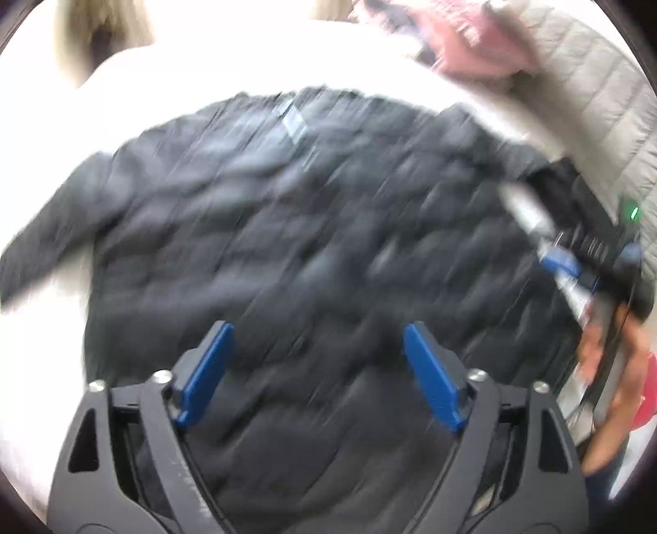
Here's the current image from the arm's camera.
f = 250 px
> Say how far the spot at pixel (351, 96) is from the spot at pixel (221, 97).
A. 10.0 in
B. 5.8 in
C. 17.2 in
A.
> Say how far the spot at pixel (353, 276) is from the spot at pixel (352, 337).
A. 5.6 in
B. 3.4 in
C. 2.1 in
C.
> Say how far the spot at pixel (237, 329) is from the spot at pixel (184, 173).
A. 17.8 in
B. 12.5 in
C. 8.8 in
C.
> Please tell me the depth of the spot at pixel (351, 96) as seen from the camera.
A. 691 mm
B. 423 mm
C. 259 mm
B.
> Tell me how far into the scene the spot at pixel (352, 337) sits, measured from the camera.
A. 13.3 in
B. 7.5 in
B.
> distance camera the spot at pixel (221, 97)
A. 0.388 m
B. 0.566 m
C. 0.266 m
A.
